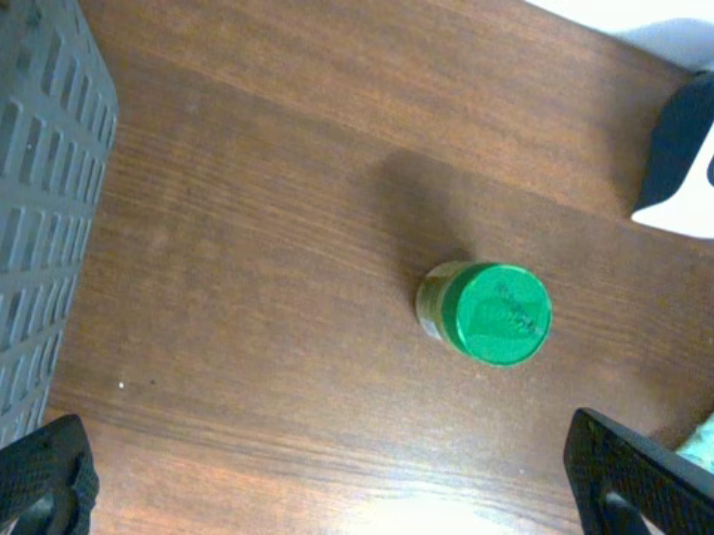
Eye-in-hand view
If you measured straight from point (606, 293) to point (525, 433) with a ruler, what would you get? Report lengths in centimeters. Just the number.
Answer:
13.9
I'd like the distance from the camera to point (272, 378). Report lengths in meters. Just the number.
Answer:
0.370
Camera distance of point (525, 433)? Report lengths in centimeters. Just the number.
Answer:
41.4
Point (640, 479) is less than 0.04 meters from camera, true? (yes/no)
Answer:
No
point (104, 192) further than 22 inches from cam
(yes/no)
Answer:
No
